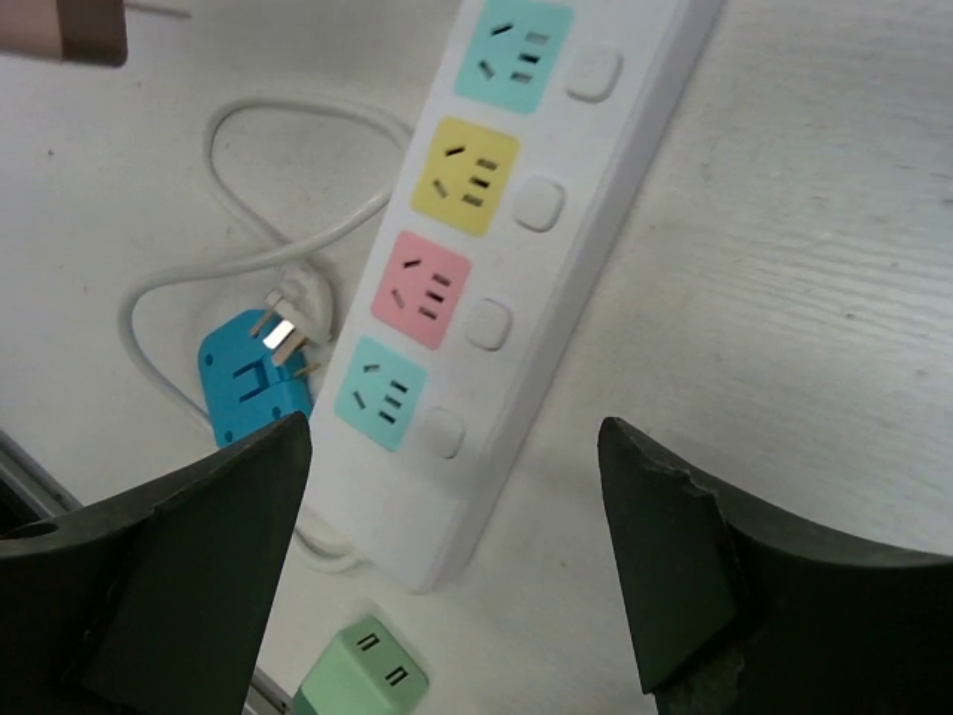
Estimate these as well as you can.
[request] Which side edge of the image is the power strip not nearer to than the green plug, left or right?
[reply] Left
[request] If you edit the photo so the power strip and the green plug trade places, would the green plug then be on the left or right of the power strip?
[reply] Right
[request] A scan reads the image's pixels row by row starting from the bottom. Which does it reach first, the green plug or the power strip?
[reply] The green plug
